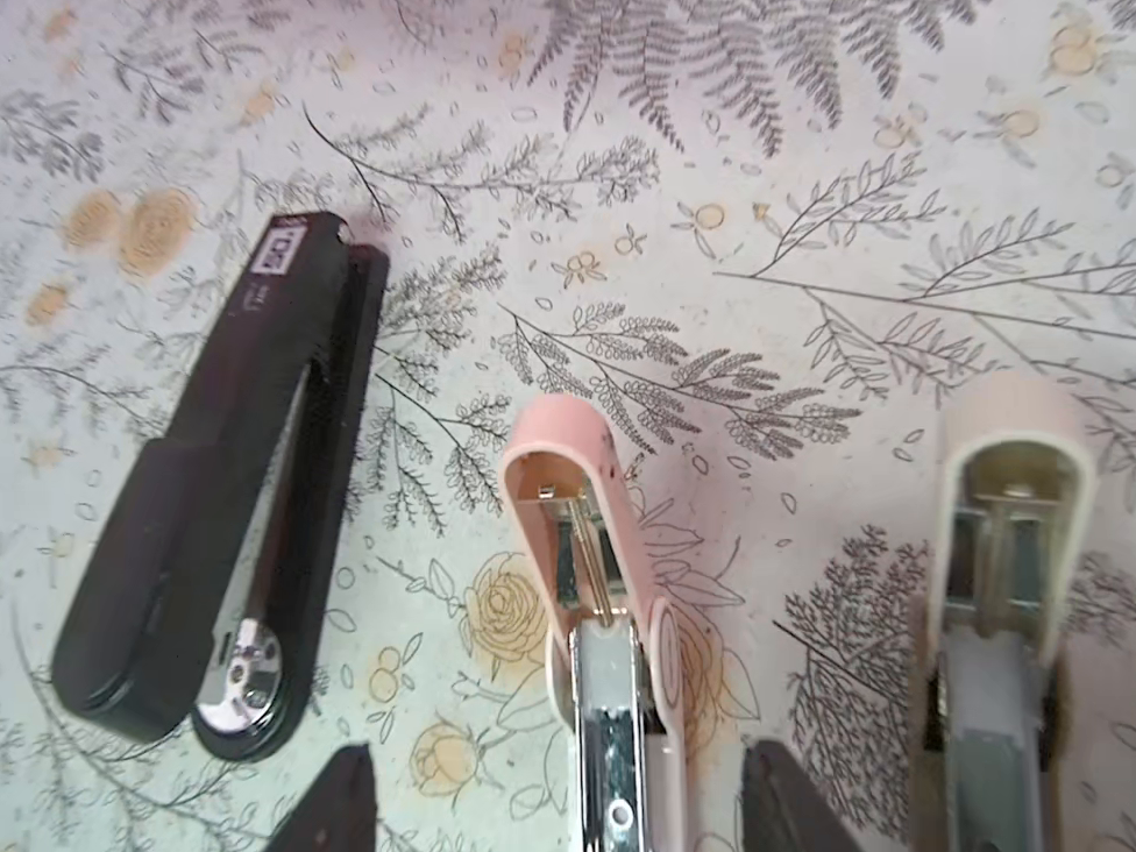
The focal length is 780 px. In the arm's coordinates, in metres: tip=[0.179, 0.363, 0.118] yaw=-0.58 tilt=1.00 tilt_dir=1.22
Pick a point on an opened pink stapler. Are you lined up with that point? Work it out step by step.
Opened pink stapler: at (605, 691)
Where the gripper would land if lowered straight down: (704, 786)
Error right in the picture ≈ -0.018 m
Error up in the picture ≈ 0.018 m
Picture right, in the arm's axes = (cos(yaw), sin(yaw)) = (cos(-0.58), sin(-0.58)) = (0.836, -0.548)
Picture up, in the arm's axes = (-sin(yaw), cos(yaw)) = (0.548, 0.836)
Move = error right × picture right + error up × picture up = -0.018 × (0.836, -0.548) + 0.018 × (0.548, 0.836) = (-0.005, 0.025) m
Target = tip + move = (0.179, 0.363) + (-0.005, 0.025) = (0.174, 0.388) m
Distance to move = √((-0.005)² + 0.025²) = 0.025 m
Lined up (within 0.02 m)? 0.025 ≥ 0.02, so no
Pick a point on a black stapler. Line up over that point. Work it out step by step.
Black stapler: at (231, 497)
Where the gripper would land if lowered straight down: (704, 786)
Error right in the picture ≈ -0.112 m
Error up in the picture ≈ 0.064 m
Picture right, in the arm's axes = (cos(yaw), sin(yaw)) = (cos(-0.58), sin(-0.58)) = (0.836, -0.548)
Picture up, in the arm's axes = (-sin(yaw), cos(yaw)) = (0.548, 0.836)
Move = error right × picture right + error up × picture up = -0.112 × (0.836, -0.548) + 0.064 × (0.548, 0.836) = (-0.059, 0.115) m
Target = tip + move = (0.179, 0.363) + (-0.059, 0.115) = (0.120, 0.478) m
Distance to move = √((-0.059)² + 0.115²) = 0.129 m
Lined up before the move (within 0.02 m)? 0.129 ≥ 0.02, so no
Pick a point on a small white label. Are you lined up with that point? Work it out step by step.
Small white label: at (283, 253)
Where the gripper would land if lowered straight down: (704, 786)
Error right in the picture ≈ -0.111 m
Error up in the picture ≈ 0.138 m
Picture right, in the arm's axes = (cos(yaw), sin(yaw)) = (cos(-0.58), sin(-0.58)) = (0.836, -0.548)
Picture up, in the arm's axes = (-sin(yaw), cos(yaw)) = (0.548, 0.836)
Move = error right × picture right + error up × picture up = -0.111 × (0.836, -0.548) + 0.138 × (0.548, 0.836) = (-0.017, 0.176) m
Target = tip + move = (0.179, 0.363) + (-0.017, 0.176) = (0.162, 0.539) m
Distance to move = √((-0.017)² + 0.176²) = 0.177 m
Lined up (within 0.02 m)? 0.177 ≥ 0.02, so no
